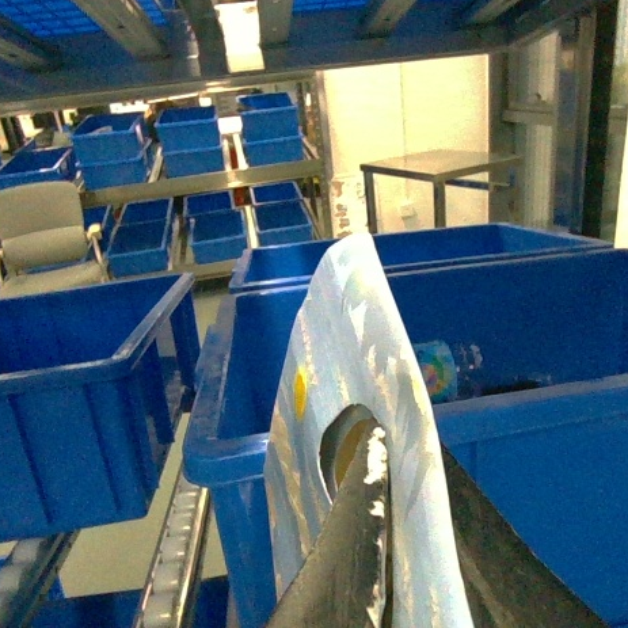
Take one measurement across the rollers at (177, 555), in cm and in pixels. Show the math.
True size ≈ 4.2 cm
Endpoints: (157, 550), (201, 562)
Size in the image = √((201 - 157)² + (562 - 550)²) = 46 px
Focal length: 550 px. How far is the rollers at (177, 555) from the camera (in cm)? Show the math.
Distance = focal length × true size / size in the image = 550 × 4.2 / 46 = 50.2 cm
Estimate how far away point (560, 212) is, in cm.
82.5
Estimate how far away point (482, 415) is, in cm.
26.0
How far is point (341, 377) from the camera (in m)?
0.117
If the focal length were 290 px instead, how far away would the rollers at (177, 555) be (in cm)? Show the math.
Distance = focal length × true size / size in the image = 290 × 4.2 / 46 = 26.5 cm
